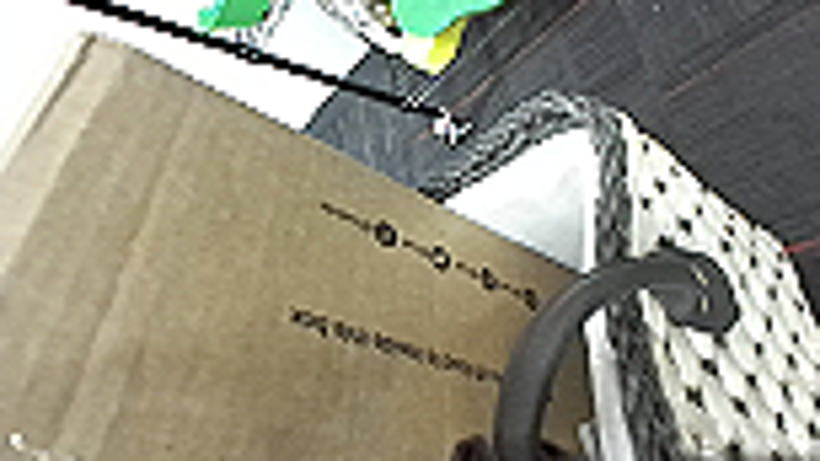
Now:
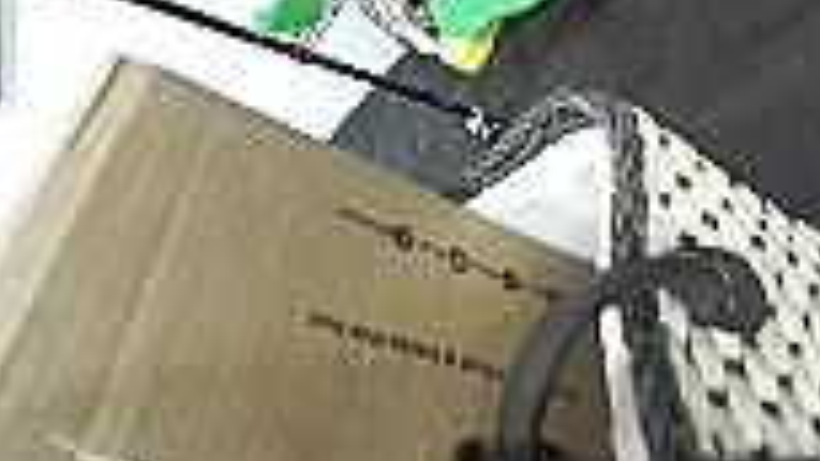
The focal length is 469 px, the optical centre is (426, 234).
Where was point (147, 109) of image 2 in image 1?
[120, 93]
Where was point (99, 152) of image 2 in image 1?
[67, 136]
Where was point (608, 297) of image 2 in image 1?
[600, 296]
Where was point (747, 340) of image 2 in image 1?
[717, 340]
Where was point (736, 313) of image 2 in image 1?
[709, 314]
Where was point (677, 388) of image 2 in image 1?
[661, 387]
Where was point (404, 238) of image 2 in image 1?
[388, 237]
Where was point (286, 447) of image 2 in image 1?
[270, 450]
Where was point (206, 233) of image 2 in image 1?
[185, 225]
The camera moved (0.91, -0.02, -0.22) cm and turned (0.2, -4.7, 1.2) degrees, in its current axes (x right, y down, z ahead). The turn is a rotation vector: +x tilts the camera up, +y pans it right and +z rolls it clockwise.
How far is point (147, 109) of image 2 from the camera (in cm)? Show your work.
In image 1: (120, 93)
Lens distortion: small
Corrected for the turn = (120, 93) rotated by (-0.2, 4.7, -1.2) degrees = (170, 107)
Disparity in x = 170 - 147 = 23 px
Pixels from centre = 170 - 426 = -256 px
Depth = (focal length × move right - pixels from centre × move ahead) / disparity = (469 × 0.91 - (-256) × (-0.22)) / 23 = (426.79 - 56.32) / 23 = 370.47 / 23 = 16.1 cm
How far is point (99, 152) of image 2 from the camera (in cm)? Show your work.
In image 1: (67, 136)
Lens distortion: small
Corrected for the turn = (67, 136) rotated by (-0.2, 4.7, -1.2) degrees = (123, 150)
Disparity in x = 123 - 99 = 24 px
Pixels from centre = 123 - 426 = -303 px
Depth = (focal length × move right - pixels from centre × move ahead) / disparity = (469 × 0.91 - (-303) × (-0.22)) / 24 = (426.79 - 66.66) / 24 = 360.13 / 24 = 15.0 cm
